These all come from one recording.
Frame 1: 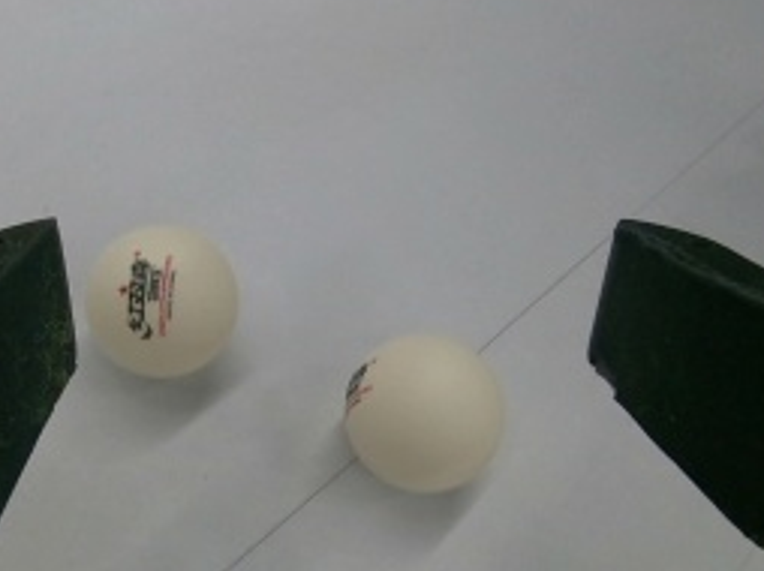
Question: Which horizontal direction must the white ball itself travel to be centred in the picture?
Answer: Right

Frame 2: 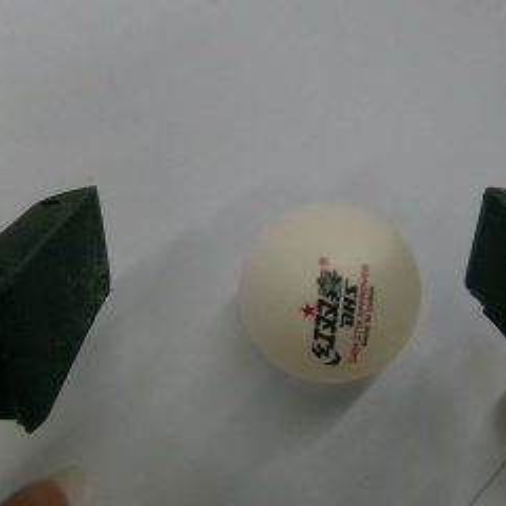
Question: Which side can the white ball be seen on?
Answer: Right

